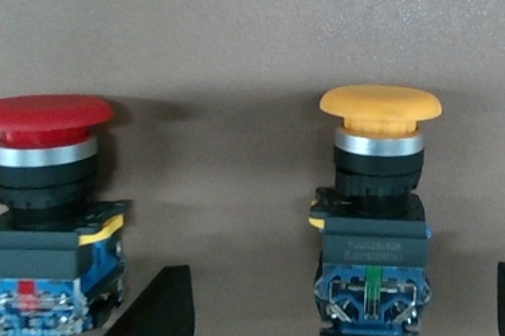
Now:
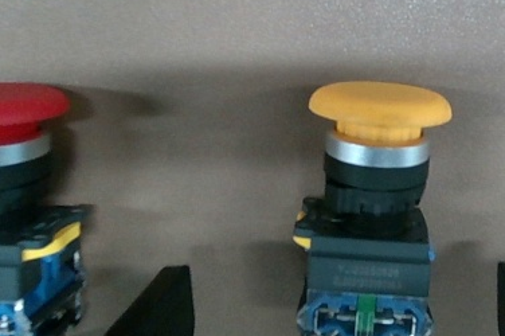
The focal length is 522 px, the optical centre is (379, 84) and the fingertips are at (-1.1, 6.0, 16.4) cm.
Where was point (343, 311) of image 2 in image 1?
[353, 282]
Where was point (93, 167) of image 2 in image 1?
[132, 166]
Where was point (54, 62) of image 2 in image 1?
[96, 76]
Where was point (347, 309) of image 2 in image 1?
[357, 280]
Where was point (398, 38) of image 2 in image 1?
[394, 47]
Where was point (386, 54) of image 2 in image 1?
[384, 61]
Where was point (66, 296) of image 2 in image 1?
[111, 280]
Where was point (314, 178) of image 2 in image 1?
[326, 170]
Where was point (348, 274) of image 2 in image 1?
[357, 249]
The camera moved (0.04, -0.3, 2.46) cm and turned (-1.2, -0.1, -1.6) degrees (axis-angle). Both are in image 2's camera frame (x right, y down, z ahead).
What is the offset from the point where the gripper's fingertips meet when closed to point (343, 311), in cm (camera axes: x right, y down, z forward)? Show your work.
Same point in image 1: (353, 282)
Lens distortion: small
Without the rotation = (353, 282) rotated by (1.2, 0.1, 1.6) degrees = (349, 269)
Parallax in y = 269 − 311 = -42 px
Pixels from centre = 269 − 84 = 185 px
Depth = (focal length × move down − pixels from centre × move ahead) / parallax = (522 × (-0.3) − 185 × 2.46) / (-42) = (-156.6 − 455.1) / (-42) = -611.7 / (-42) = 14.6 cm
Right of the camera = (x − centre x) × depth / focal length = (343 − 379) × 14.6 / 522 = -1.0 cm
Down from the camera = (y − centre y) × depth / focal length = (311 − 84) × 14.6 / 522 = 6.3 cm
Offset = (right, down, depth) − fingertips = (-1.0, 6.3, 14.6) − (-1.1, 6.0, 16.4) = (0.1, 0.3, -1.8) cm
Between the fingers? yes
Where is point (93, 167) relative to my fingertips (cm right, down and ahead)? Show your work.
Same point in image 1: (132, 166)
Lens distortion: small
Without the rotation = (132, 166) rotated by (1.2, 0.1, 1.6) degrees = (132, 148)
Parallax in x = 132 − 93 = 39 px
Pixels from centre = 132 − 379 = -247 px
Depth = (focal length × move right − pixels from centre × move ahead) / parallax = (522 × 0.04 − (-247) × 2.46) / 39 = (20.88 − (-607.62)) / 39 = 628.5 / 39 = 16.1 cm
Right of the camera = (x − centre x) × depth / focal length = (93 − 379) × 16.1 / 522 = -8.8 cm
Down from the camera = (y − centre y) × depth / focal length = (167 − 84) × 16.1 / 522 = 2.6 cm
Offset = (right, down, depth) − fingertips = (-8.8, 2.6, 16.1) − (-1.1, 6.0, 16.4) = (-7.7, -3.4, -0.3) cm
Between the fingers? no
